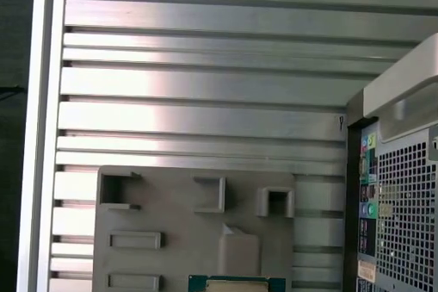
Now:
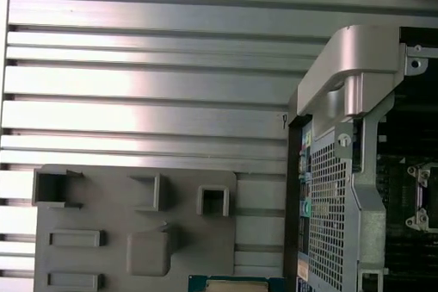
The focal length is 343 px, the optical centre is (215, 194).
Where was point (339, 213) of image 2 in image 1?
[425, 215]
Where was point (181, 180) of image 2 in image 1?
[240, 182]
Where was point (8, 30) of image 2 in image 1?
[64, 31]
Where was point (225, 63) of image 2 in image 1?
[281, 65]
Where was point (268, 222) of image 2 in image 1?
[325, 223]
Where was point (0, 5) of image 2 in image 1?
[56, 6]
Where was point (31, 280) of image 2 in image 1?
[89, 282]
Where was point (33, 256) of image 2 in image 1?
[91, 257]
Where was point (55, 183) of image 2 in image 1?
[114, 185]
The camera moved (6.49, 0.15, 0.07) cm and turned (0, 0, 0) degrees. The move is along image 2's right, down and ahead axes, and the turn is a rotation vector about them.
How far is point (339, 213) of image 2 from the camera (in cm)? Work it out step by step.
Match in image 1: (425, 215)
Lens distortion: small
Without the rotation = (425, 215) rotated by (0, 0, 0) degrees = (425, 215)
Parallax in x = 425 - 339 = 86 px
Pixels from centre = 425 - 215 = 210 px
Depth = (focal length * move right - pixels from centre * move ahead) / parallax = (343 * 6.49 - 210 * 0.07) / 86 = (2226.07 - 14.7) / 86 = 2211.37 / 86 = 25.7 cm
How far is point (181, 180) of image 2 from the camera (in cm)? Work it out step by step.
Match in image 1: (240, 182)
Lens distortion: small
Without the rotation = (240, 182) rotated by (0, 0, 0) degrees = (240, 182)
Parallax in x = 240 - 181 = 59 px
Pixels from centre = 240 - 215 = 25 px
Depth = (focal length * move right - pixels from centre * move ahead) / parallax = (343 * 6.49 - 25 * 0.07) / 59 = (2226.07 - 1.75) / 59 = 2224.32 / 59 = 37.7 cm
